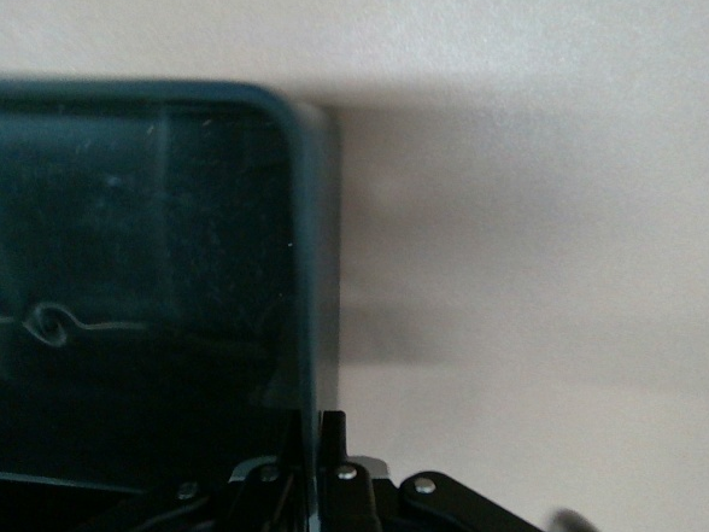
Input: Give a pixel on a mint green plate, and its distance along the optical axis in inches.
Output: This image doesn't seem to have a mint green plate in it.
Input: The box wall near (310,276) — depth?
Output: The camera is 5.0 inches from the box wall near (310,276).
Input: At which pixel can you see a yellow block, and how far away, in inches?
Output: This image doesn't seem to have a yellow block in it.
